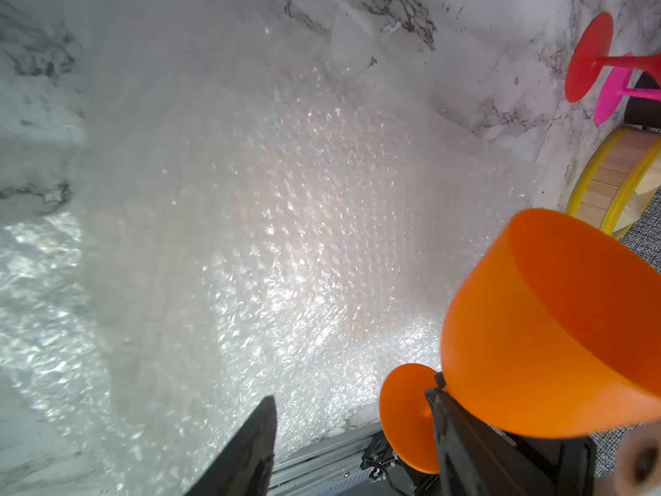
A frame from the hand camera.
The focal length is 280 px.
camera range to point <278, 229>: 182 millimeters.
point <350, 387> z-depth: 319 millimeters.
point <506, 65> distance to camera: 220 millimeters.
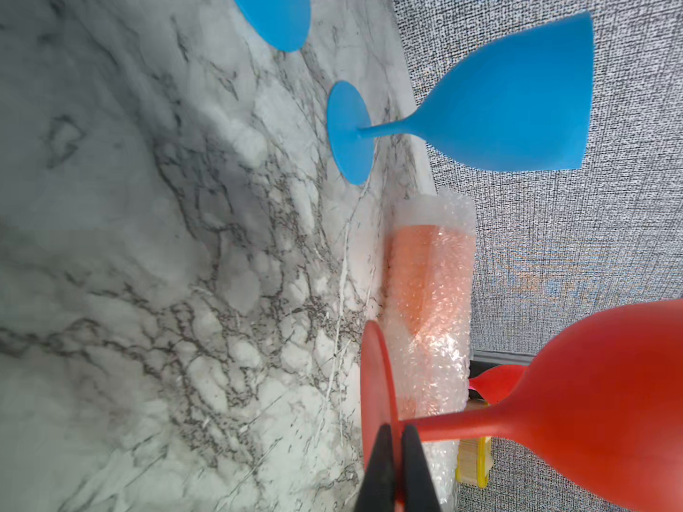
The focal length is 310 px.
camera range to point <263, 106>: 183 millimeters.
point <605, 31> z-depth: 329 millimeters.
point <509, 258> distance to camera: 611 millimeters.
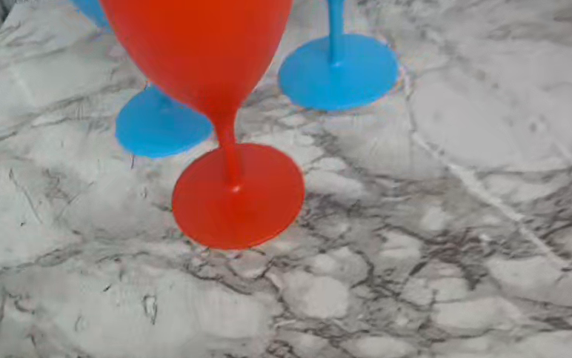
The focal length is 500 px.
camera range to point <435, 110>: 315 millimeters.
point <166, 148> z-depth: 311 millimeters.
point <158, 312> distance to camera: 235 millimeters.
